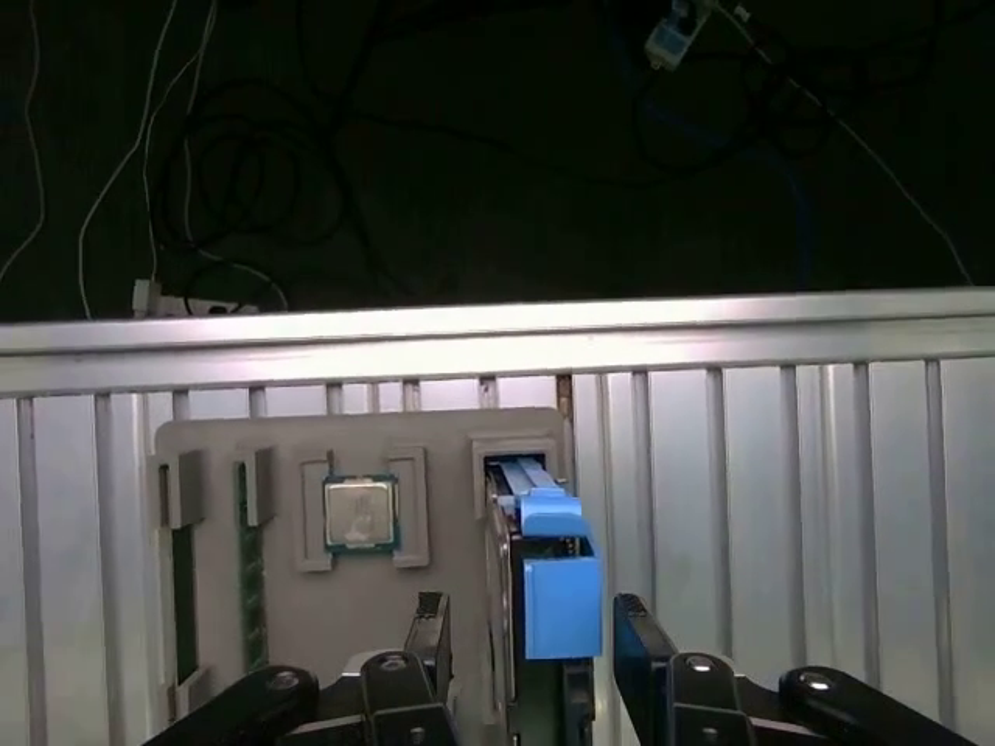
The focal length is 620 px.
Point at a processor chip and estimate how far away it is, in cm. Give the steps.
Location: (359, 515)
Endpoints: (359, 475), (361, 550)
Size in pixels = sqrt((361 - 359)**2 + (550 - 475)**2) = 75 px
Physical size ~ 3.7 cm
Depth = focal length * physical size / size in pixels = 620 * 3.7 / 75 = 30.6 cm
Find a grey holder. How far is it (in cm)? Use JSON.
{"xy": [282, 467], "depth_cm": 30.6}
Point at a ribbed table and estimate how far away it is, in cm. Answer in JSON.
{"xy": [779, 467], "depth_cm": 32.5}
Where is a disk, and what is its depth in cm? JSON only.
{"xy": [558, 599], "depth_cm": 16.1}
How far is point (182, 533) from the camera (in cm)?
29.9
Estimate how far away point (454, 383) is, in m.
0.32
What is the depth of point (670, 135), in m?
1.16
